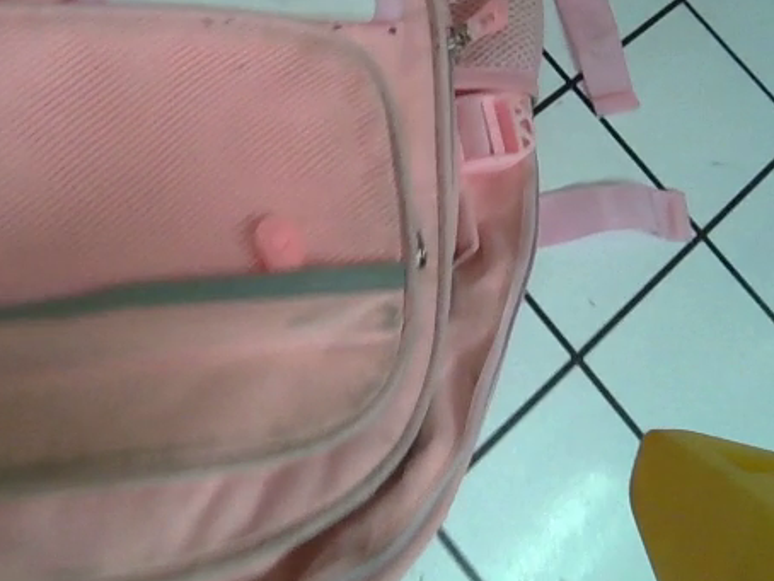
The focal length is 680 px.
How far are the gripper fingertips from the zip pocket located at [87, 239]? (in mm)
134mm
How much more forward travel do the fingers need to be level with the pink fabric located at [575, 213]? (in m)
0.223m
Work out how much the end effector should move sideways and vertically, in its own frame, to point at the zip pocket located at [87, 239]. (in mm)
64mm to the left, 26mm down
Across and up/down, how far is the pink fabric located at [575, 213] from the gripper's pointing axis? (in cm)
13.6cm to the right, 7.0cm down
